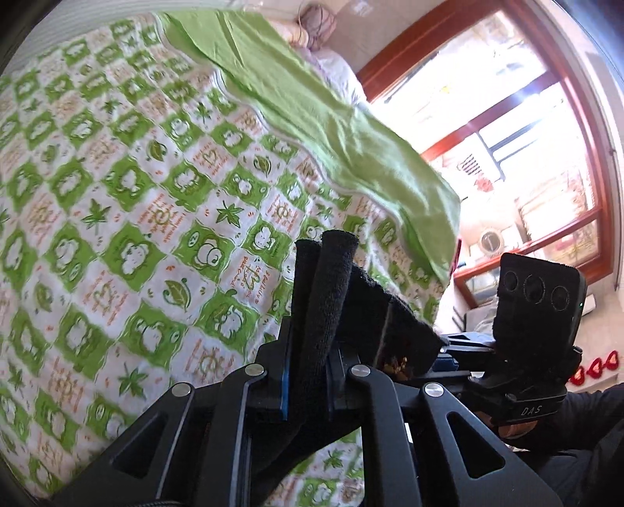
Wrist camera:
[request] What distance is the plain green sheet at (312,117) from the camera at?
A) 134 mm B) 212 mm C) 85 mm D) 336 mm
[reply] D)
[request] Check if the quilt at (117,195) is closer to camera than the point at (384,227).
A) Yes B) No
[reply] A)
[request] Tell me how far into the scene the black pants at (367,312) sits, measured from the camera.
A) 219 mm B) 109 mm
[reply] B)
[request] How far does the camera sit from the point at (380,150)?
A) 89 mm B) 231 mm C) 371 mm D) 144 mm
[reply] C)
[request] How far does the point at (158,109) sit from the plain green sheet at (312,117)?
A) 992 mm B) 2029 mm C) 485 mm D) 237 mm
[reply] D)
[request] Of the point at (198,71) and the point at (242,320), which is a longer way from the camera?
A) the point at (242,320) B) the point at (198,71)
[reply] B)
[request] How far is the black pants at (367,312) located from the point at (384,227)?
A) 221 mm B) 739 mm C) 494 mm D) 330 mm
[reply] A)
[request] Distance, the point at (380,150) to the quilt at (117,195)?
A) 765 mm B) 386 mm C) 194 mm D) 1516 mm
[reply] B)
